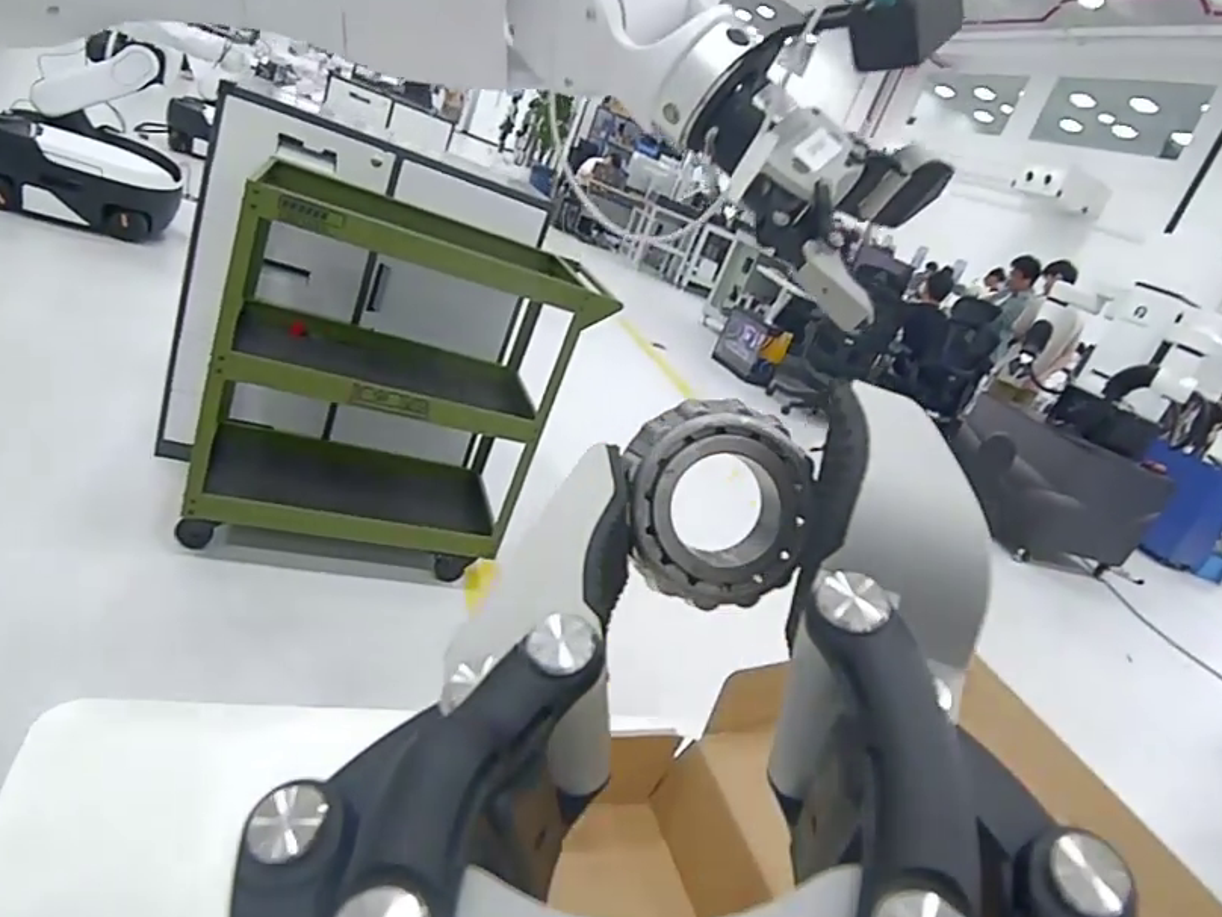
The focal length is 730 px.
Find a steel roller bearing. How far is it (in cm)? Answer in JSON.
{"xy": [704, 428], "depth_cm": 12.2}
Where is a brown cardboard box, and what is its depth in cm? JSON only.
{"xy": [684, 840], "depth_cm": 51.1}
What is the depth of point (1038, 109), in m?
6.17
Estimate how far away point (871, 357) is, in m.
3.74
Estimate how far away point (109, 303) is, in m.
2.22
